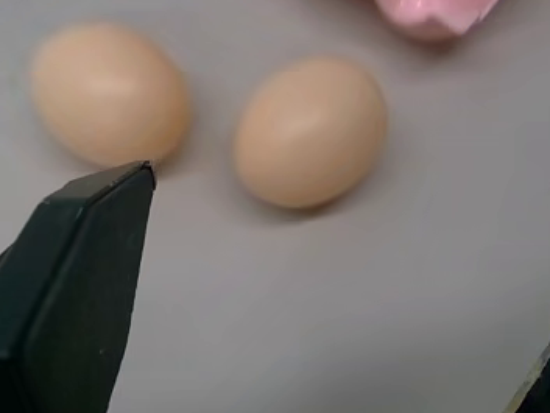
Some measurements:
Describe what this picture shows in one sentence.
Two light brown eggs lie on a plain grey surface, with a dark gripper finger reaching in from the left and part of a shiny pink object at the top edge.
Determine the distance from the loose eggs near [307, 128] to pixel [465, 172]. [cm]
6.0 cm
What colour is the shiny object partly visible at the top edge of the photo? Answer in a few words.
Light pink
The loose eggs near [307, 128] — depth (cm)?
15.7 cm
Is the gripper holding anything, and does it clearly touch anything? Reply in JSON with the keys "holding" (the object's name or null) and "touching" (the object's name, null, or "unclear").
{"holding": null, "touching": "unclear"}
